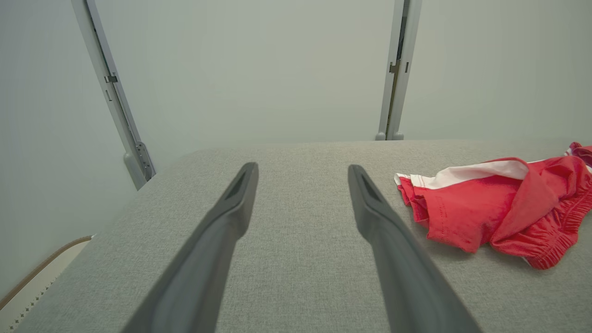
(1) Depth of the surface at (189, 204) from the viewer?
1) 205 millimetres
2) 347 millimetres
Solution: 2
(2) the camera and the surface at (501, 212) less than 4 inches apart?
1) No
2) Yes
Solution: 1
